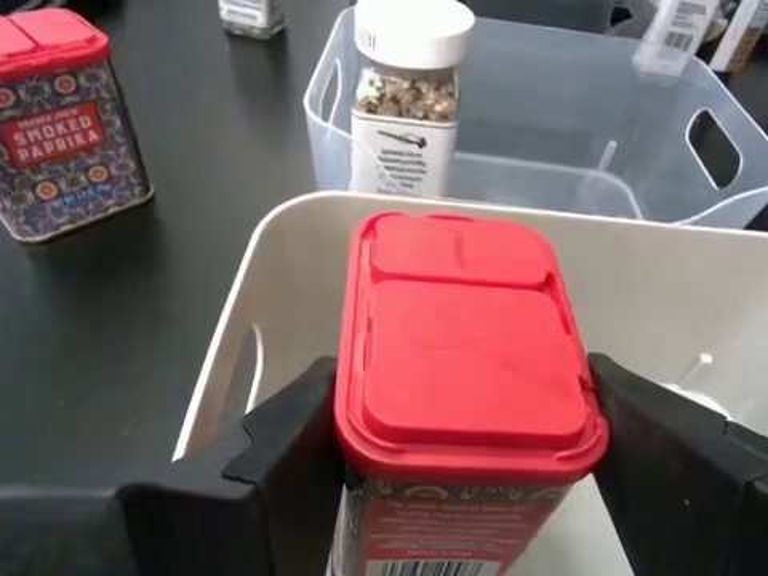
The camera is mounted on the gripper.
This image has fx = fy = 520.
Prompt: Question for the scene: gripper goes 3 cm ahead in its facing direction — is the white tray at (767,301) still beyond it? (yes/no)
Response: Yes.

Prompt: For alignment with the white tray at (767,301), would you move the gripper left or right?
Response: The answer is right.

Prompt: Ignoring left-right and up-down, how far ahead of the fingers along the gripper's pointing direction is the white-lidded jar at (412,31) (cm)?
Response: Around 10.1 cm to go.

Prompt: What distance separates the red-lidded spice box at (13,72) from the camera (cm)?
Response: Estimated at 19.5 cm.

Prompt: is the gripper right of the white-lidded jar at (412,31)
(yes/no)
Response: Yes.

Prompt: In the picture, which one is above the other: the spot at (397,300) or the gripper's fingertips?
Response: In the picture, the spot at (397,300) is above the gripper's fingertips.

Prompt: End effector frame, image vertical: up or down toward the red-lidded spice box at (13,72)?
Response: The answer is up.

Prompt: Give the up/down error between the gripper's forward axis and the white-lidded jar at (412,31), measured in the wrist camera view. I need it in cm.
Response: 8.0 cm up in the wrist view.

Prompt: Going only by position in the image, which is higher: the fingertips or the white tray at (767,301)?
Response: In the image, the white tray at (767,301) appears higher than the fingertips.

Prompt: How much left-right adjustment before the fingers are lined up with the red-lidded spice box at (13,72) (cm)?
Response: Probably 16.3 cm left.

